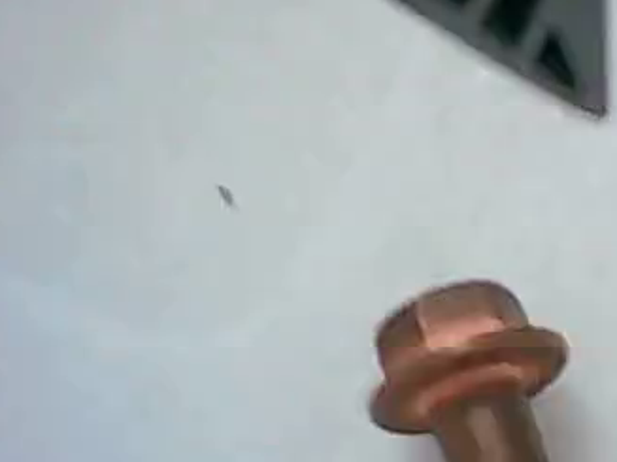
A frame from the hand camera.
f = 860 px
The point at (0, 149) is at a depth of 7.4 in.
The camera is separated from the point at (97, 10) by 7.0 in.
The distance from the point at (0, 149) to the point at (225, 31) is 2.2 in.
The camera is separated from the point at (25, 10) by 7.0 in.
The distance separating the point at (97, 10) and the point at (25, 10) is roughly 0.6 in.
